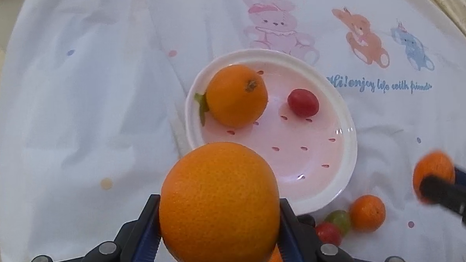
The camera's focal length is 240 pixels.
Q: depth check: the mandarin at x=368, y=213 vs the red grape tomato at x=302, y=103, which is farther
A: red grape tomato
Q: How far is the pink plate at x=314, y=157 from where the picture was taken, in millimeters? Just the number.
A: 262
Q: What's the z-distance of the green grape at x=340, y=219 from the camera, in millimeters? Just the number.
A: 216
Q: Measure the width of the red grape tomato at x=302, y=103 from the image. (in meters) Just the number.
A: 0.040
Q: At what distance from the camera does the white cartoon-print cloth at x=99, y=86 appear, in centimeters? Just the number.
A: 23.4
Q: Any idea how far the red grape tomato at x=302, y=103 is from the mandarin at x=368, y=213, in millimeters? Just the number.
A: 146
